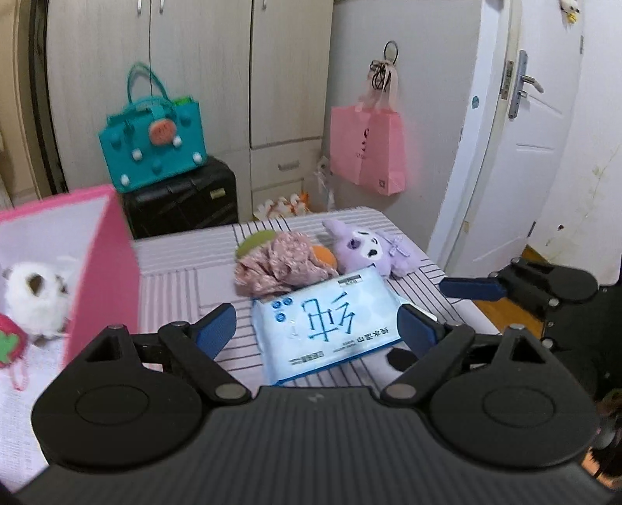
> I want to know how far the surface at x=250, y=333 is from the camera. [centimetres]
Around 24.7 centimetres
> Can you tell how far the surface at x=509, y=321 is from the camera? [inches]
Around 42.1 inches
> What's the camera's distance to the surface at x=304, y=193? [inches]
Around 51.4 inches
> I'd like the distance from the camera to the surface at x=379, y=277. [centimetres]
Around 26.2 centimetres
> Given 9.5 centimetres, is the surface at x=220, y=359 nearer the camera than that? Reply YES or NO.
NO
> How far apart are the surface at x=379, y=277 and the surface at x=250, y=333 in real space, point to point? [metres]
Around 0.128 metres
